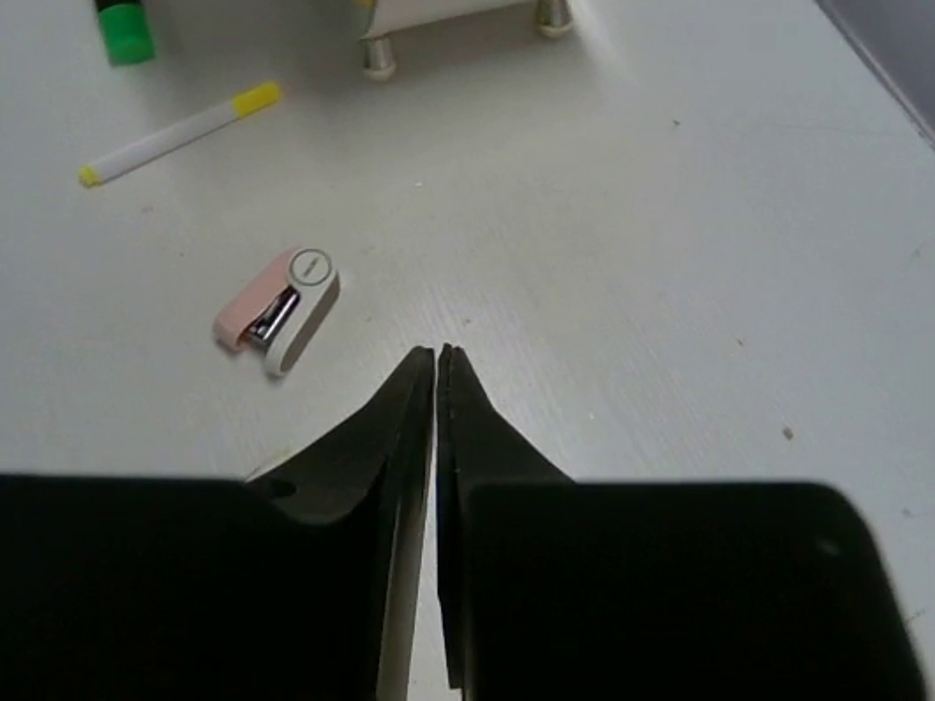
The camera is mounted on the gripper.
Is the green highlighter still farther away than 20 centimeters along the line the tool tip is pointing?
=> yep
Should the TCP slide left or right to align with the green highlighter?
=> left
